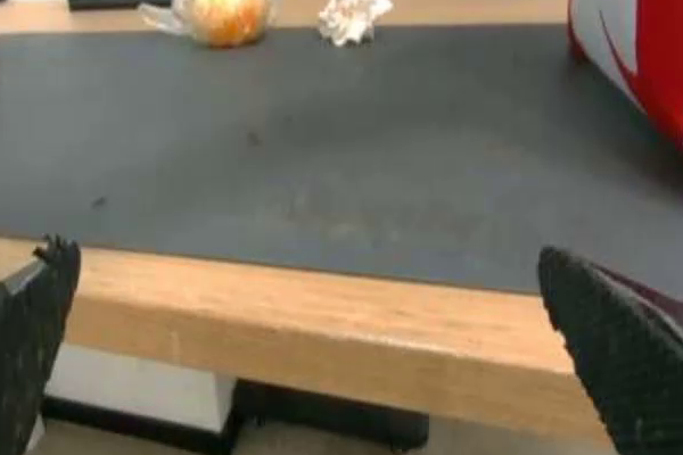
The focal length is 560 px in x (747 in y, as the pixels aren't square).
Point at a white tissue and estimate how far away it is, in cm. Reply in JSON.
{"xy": [346, 19], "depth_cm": 52.5}
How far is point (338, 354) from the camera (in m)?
0.217
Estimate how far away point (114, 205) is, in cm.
30.4
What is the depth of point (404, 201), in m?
0.280
